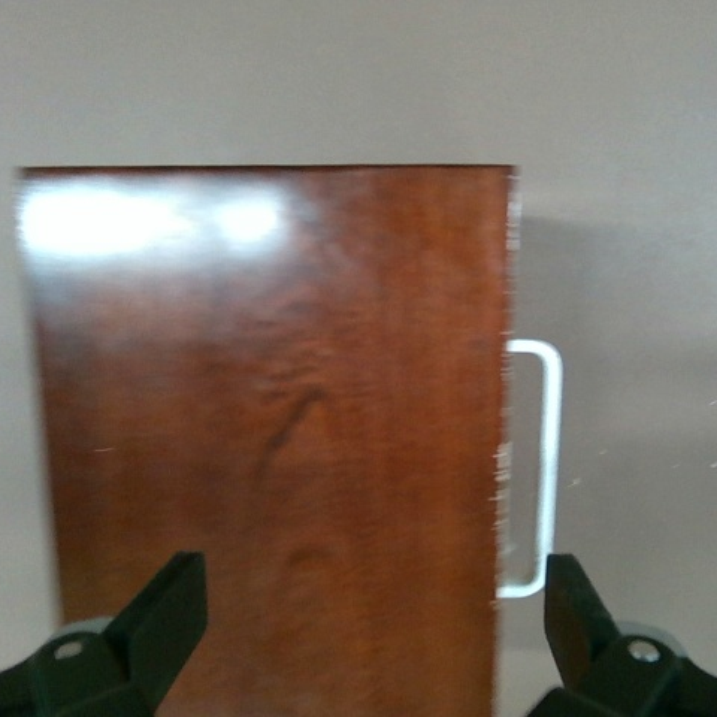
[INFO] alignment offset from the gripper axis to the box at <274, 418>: left: 2.5 in and up: 0.8 in
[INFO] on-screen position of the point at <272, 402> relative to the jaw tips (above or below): above
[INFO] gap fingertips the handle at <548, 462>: 14.9 in
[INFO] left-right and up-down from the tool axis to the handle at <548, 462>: right: 5.2 in and down: 2.2 in
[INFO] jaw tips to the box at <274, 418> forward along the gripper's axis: 5.7 in
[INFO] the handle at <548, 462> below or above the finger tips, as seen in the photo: above
